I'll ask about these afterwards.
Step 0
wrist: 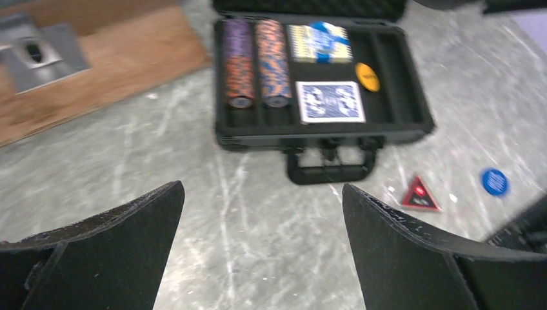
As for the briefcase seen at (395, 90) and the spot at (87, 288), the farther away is the briefcase seen at (395, 90).
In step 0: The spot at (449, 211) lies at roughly 43.5 centimetres from the camera.
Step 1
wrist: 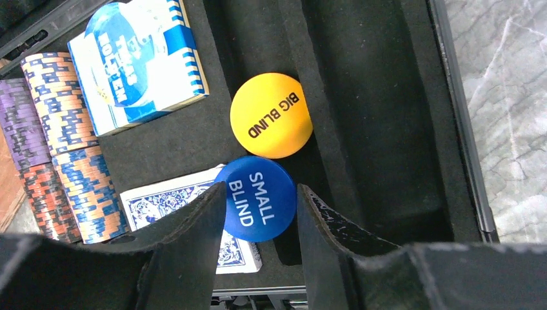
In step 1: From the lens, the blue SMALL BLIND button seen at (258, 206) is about 15.0 centimetres away.
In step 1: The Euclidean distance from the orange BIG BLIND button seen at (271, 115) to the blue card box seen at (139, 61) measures 8.2 centimetres.
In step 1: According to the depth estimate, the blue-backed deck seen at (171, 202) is 17.7 centimetres from the camera.
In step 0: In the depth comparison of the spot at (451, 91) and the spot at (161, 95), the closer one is the spot at (161, 95).
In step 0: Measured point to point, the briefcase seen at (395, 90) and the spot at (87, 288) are 48.7 centimetres apart.
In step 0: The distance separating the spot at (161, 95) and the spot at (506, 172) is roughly 59.1 centimetres.
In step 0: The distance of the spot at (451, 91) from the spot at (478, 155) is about 13.0 centimetres.
